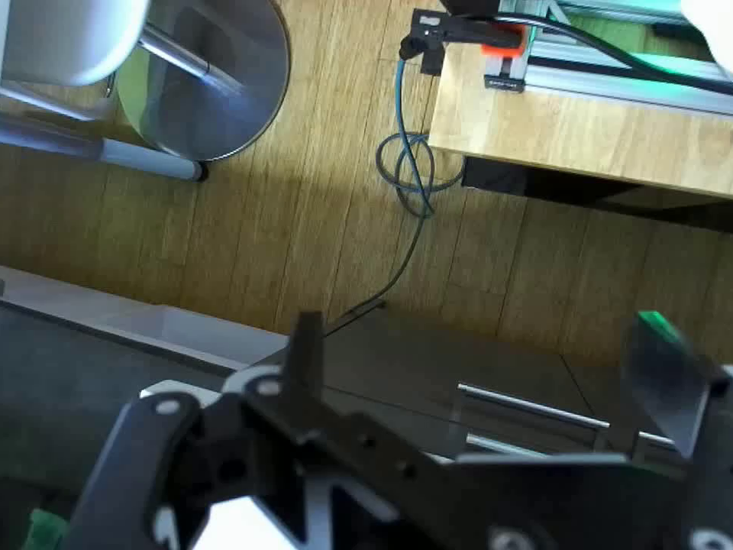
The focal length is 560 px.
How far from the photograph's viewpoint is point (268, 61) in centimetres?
142.4

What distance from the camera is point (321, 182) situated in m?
1.543

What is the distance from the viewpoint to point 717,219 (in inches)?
56.68

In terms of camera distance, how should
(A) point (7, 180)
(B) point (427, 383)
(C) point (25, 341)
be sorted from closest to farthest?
(B) point (427, 383) → (C) point (25, 341) → (A) point (7, 180)

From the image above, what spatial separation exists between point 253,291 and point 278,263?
10.9cm

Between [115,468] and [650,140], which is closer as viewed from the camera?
[115,468]

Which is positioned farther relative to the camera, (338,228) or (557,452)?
(338,228)

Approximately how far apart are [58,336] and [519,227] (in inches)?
44.79

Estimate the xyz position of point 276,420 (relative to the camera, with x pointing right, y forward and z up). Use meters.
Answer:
(-0.017, 0.105, -0.027)

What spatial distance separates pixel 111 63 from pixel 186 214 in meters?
0.803

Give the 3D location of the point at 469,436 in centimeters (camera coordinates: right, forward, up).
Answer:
(10.5, 57.2, -16.5)

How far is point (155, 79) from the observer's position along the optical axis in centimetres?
149.3

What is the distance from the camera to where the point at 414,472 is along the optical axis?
85 mm

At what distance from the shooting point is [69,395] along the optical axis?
957 mm

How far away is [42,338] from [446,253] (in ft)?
3.326

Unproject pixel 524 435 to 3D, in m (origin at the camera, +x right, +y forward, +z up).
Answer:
(0.187, 0.658, -0.190)

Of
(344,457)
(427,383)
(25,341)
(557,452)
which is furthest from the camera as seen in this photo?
(25,341)

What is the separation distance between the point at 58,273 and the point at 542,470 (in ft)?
6.164

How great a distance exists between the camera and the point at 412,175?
1.489 meters

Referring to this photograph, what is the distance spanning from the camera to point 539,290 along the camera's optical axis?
5.051 ft

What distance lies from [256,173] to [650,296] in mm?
1113

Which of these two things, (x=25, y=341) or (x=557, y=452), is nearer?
(x=557, y=452)

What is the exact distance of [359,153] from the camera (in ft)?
4.981
